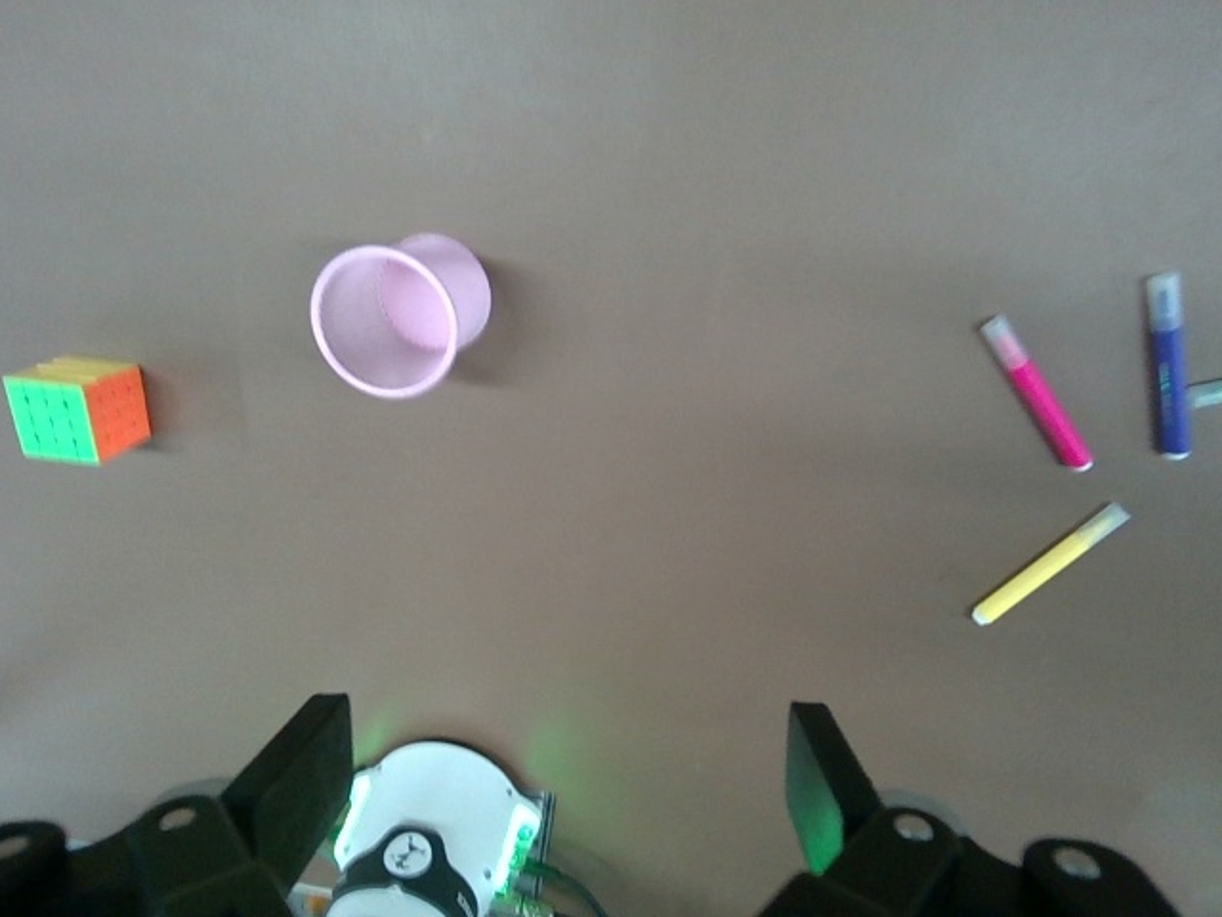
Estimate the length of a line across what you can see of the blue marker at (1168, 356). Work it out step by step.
Real span ≈ 12.8 cm
Opposite edges: (1162, 273), (1176, 458)
Span in the image = √((1176 − 1162)² + (458 − 273)²) = 186 px
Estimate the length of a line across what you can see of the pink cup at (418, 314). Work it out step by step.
Real span ≈ 11.5 cm
Opposite edges: (316, 336), (490, 300)
Span in the image = √((490 − 316)² + (336 − 300)²) = 178 px
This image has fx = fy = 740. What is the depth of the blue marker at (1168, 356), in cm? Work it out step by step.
Distance from the camera = focal length × real span ÷ span in the image = 740 × 12.8 ÷ 186 = 50.9 cm
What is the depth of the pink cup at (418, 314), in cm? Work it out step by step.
Distance from the camera = focal length × real span ÷ span in the image = 740 × 11.5 ÷ 178 = 47.8 cm
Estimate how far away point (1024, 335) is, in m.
0.50
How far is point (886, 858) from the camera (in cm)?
9.8
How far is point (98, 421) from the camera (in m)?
0.53
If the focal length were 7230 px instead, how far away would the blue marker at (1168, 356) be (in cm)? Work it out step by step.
Distance from the camera = focal length × real span ÷ span in the image = 7230 × 12.8 ÷ 186 = 497.5 cm
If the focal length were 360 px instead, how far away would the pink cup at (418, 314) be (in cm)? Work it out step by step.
Distance from the camera = focal length × real span ÷ span in the image = 360 × 11.5 ÷ 178 = 23.3 cm
